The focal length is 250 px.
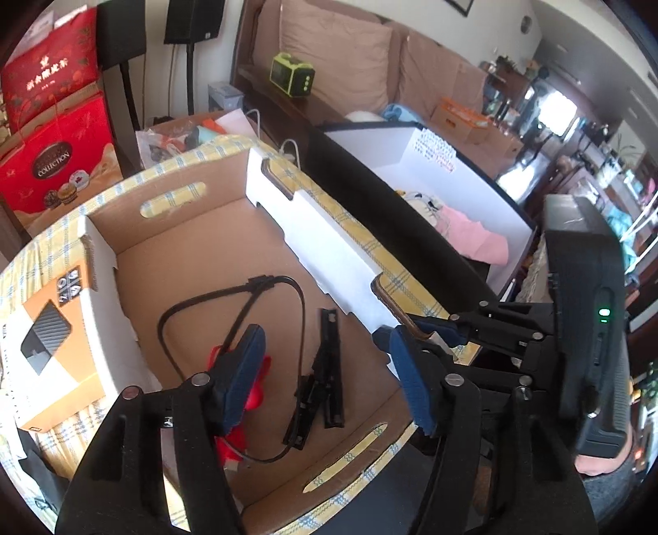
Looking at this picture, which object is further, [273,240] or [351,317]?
[273,240]

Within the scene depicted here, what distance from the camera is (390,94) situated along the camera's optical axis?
1025 mm

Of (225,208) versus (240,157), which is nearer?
(240,157)

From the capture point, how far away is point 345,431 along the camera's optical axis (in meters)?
0.16

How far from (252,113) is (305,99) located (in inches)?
9.68

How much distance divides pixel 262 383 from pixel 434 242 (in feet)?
0.71

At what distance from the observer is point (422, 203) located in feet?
1.28

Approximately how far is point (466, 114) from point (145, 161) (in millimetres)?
1517

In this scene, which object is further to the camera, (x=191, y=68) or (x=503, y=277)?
(x=191, y=68)

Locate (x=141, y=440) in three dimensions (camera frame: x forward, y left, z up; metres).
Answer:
(0.044, 0.052, -0.049)

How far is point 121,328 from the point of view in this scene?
0.448ft

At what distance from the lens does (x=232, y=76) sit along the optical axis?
2.534ft

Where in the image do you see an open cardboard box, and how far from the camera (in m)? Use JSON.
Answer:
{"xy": [185, 243], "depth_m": 0.214}

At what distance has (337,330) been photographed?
20.4 centimetres

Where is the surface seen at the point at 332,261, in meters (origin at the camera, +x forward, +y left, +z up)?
(0.197, -0.004, 0.003)

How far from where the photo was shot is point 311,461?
0.14 m

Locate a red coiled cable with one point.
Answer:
(255, 395)

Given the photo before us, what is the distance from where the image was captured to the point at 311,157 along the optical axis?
36.5cm

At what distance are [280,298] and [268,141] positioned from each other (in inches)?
23.39
